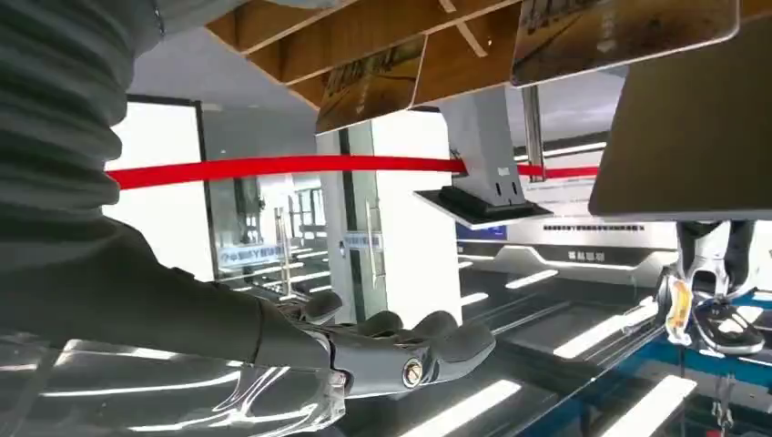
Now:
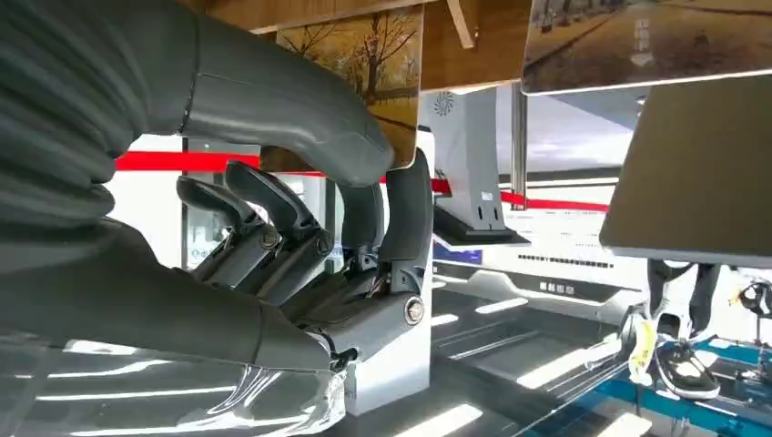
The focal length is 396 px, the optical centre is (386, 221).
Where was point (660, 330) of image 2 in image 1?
[696, 289]
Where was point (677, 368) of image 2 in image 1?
[718, 325]
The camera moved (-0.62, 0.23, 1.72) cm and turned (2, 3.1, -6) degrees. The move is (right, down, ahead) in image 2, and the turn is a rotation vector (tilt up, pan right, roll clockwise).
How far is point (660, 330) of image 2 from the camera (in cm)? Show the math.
In image 1: (696, 289)
Lens distortion: small
Corrected for the turn = (696, 289) rotated by (-2, -3.1, 6) degrees = (656, 330)
Shift in x = 656 - 660 = -4 px, too small to triangulate
Estimated depth: about 160.5 cm
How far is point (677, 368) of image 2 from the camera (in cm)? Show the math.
In image 1: (718, 325)
Lens distortion: small
Corrected for the turn = (718, 325) rotated by (-2, -3.1, 6) degrees = (674, 367)
Shift in x = 674 - 677 = -3 px, too small to triangulate
Estimated depth: about 176.9 cm
